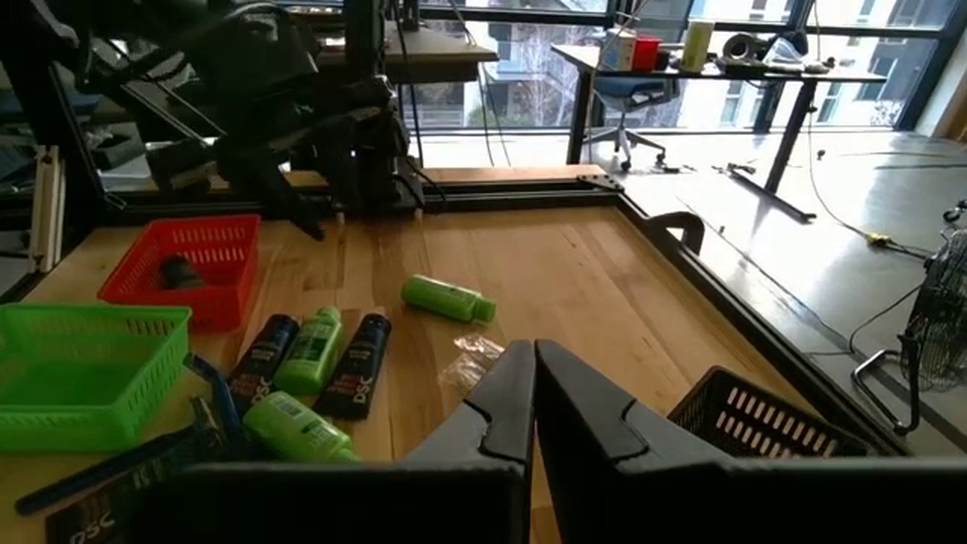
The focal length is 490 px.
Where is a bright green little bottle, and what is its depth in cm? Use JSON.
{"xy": [304, 372], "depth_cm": 39.7}
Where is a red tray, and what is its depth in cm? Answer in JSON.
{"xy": [216, 241], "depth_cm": 55.0}
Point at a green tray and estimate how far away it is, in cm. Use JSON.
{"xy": [92, 357], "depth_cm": 41.4}
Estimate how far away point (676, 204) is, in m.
2.950
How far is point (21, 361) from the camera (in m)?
0.401
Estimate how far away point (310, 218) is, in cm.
36.7
